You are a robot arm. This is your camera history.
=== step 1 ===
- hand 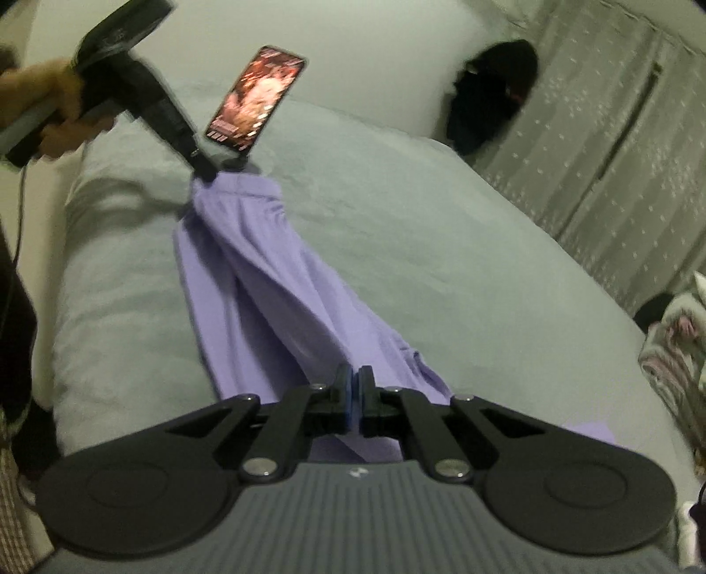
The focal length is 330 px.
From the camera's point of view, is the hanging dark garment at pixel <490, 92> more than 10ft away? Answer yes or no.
No
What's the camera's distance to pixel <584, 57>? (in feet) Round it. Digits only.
5
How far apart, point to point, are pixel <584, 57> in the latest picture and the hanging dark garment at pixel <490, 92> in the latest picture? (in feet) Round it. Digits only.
3
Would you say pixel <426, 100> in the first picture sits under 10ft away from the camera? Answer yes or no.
Yes
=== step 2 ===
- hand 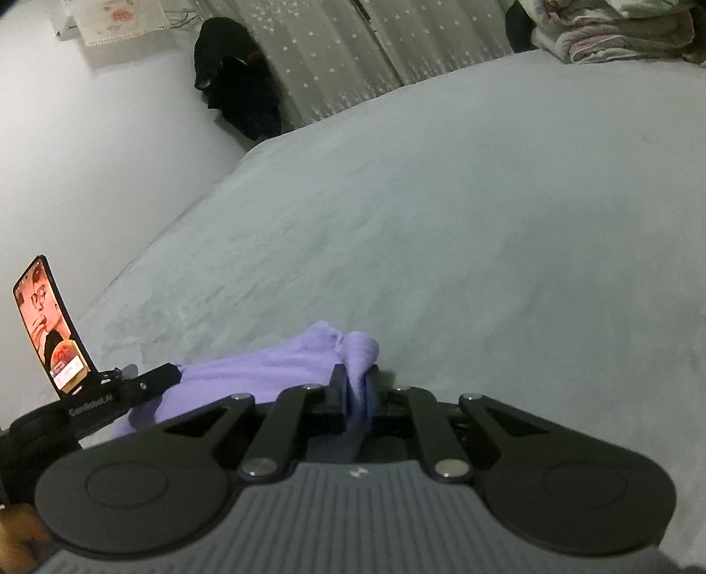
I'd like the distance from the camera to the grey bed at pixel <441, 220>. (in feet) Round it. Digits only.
1
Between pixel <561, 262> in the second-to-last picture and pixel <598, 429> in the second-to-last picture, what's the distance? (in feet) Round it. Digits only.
3
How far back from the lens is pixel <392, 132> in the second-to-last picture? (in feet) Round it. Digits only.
4
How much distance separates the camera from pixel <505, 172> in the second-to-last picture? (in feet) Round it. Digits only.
7
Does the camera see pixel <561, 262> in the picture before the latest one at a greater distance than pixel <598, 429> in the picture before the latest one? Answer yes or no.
Yes
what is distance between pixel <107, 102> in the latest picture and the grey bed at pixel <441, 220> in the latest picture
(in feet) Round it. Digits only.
7
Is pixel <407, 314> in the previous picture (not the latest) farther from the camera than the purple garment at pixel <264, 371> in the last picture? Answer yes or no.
Yes
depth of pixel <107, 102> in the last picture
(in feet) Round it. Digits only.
4
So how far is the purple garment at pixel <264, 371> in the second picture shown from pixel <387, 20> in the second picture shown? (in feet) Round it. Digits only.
8
